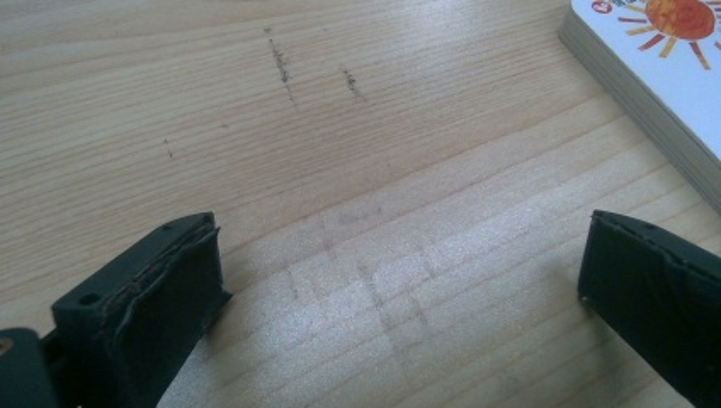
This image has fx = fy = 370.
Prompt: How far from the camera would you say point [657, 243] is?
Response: 6.8 cm

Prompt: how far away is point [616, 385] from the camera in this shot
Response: 8.7 cm

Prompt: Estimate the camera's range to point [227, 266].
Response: 10.1 cm

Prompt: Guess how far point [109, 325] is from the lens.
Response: 5.3 cm

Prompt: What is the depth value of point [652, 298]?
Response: 6.8 cm

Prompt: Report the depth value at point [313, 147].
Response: 11.8 cm

